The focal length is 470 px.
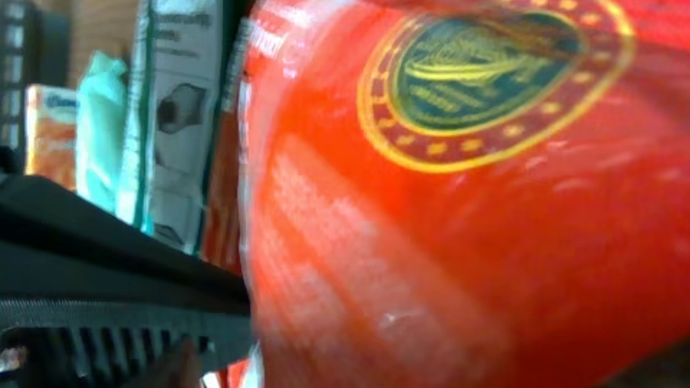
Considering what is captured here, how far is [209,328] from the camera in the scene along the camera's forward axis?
0.384 feet

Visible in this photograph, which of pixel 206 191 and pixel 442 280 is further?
pixel 206 191

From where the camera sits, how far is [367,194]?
0.311ft

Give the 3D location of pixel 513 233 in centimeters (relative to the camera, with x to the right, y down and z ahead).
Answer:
(2.6, 0.6, 7.5)

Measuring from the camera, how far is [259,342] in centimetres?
11.1

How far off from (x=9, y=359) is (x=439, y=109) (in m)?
0.113

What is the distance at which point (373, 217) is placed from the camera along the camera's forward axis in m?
0.092

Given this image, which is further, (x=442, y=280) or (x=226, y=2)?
(x=226, y=2)

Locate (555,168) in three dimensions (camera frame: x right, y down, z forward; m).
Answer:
(0.032, -0.004, 0.074)

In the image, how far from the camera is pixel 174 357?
0.081 metres

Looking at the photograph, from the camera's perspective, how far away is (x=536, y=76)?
0.081m

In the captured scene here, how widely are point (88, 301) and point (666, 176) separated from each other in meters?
0.112

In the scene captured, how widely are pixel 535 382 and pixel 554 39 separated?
56mm

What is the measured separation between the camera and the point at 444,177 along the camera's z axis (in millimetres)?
86

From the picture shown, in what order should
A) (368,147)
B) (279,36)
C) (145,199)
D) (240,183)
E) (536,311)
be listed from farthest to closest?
(145,199) → (240,183) → (279,36) → (368,147) → (536,311)

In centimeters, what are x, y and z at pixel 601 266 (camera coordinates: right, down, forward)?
(3.7, 1.0, 6.9)

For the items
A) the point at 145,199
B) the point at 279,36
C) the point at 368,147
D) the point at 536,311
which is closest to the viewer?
the point at 536,311

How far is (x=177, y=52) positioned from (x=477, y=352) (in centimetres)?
16.2

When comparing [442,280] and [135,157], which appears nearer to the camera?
[442,280]

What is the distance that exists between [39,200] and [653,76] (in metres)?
0.140

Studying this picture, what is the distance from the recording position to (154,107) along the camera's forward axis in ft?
0.650

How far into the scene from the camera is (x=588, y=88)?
0.075m
